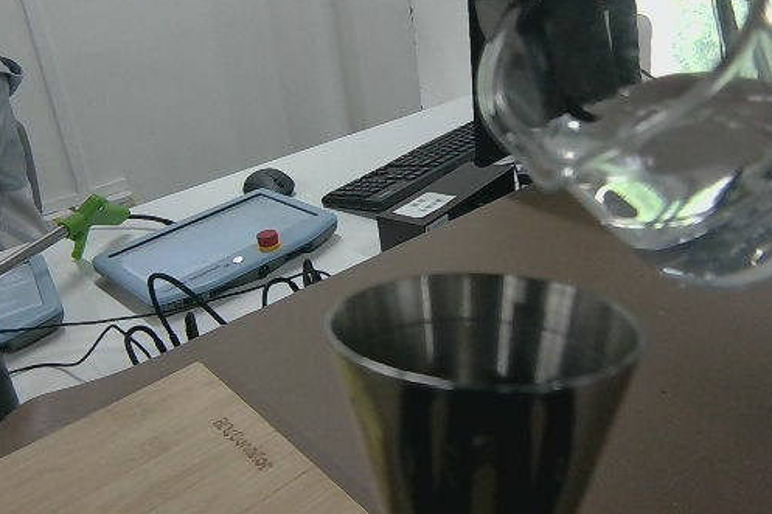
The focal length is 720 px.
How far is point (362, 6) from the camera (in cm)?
248.5
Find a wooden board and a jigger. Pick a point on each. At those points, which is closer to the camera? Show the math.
Wooden board: at (174, 468), depth ≈ 47.5 cm
Jigger: at (511, 406), depth ≈ 9.5 cm
Comparison: 9.5 < 47.5
Answer: jigger
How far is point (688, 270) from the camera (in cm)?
14.9
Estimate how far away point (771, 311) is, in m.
0.594
